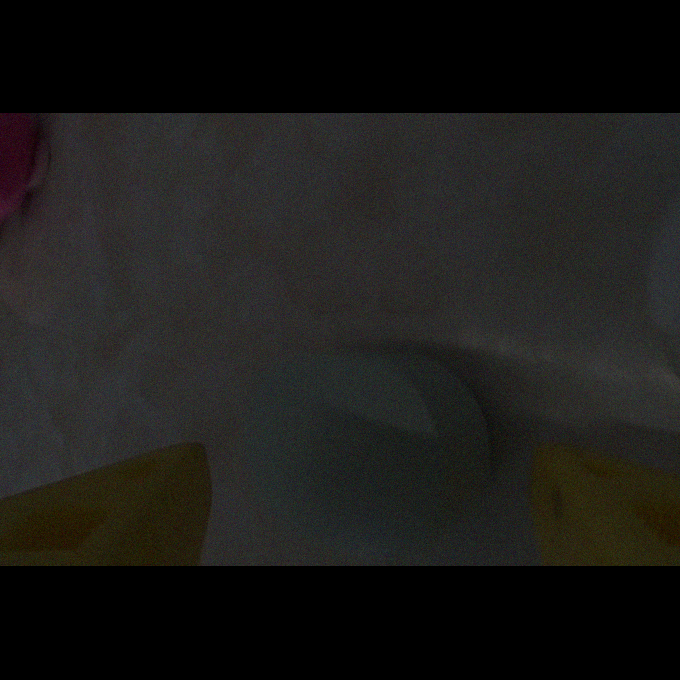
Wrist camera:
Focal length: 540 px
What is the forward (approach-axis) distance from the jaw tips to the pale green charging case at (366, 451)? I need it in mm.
about 12 millimeters
